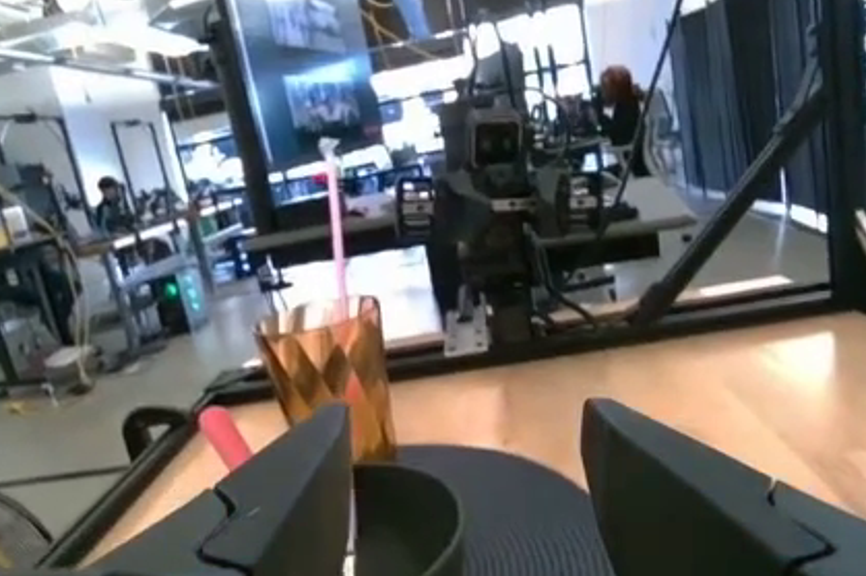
How much space is there between your fingertips and the pink handle located at 218,426?

0.323 meters

